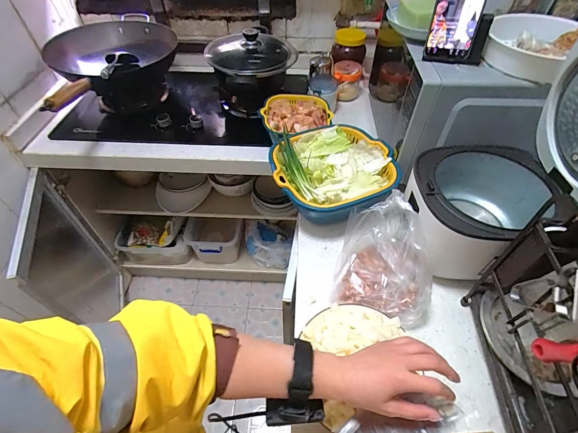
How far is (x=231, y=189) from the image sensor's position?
3.716 feet

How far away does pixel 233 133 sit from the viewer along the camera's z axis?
112.6 centimetres

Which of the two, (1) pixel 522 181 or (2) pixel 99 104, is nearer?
(1) pixel 522 181

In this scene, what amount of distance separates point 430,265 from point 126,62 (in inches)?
39.55

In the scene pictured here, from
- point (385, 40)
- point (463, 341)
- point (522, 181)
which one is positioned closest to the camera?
point (463, 341)

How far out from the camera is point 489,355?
48.1 centimetres

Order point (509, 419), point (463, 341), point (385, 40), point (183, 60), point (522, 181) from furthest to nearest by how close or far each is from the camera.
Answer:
point (183, 60) > point (385, 40) > point (522, 181) > point (463, 341) > point (509, 419)

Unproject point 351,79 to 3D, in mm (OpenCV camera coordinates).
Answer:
(192, -415, 958)

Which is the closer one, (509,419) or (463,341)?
(509,419)

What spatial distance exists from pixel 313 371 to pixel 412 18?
0.645 metres

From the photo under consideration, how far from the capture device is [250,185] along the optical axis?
1.122m

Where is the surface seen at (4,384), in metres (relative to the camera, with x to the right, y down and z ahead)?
(-0.161, 0.095, 0.179)

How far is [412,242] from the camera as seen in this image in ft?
1.740

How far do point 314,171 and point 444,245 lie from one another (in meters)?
0.273

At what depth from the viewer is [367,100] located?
0.994m

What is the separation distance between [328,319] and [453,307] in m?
0.240

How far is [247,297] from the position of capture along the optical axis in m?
1.389

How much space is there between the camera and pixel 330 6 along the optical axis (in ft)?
3.167

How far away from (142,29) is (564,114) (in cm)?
105.6

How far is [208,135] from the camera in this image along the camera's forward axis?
0.911 metres

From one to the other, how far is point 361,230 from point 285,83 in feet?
1.975

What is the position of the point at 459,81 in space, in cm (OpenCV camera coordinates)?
(29.0, -23.0, 53.6)
